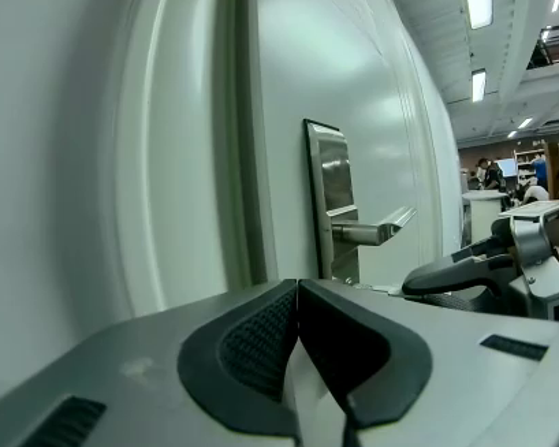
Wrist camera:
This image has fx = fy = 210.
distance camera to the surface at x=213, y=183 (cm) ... 15.1
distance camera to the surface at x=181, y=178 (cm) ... 13.5
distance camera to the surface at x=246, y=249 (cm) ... 17.3
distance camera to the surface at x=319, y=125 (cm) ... 20.7
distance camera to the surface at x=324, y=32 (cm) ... 22.2
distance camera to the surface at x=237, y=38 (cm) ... 14.6
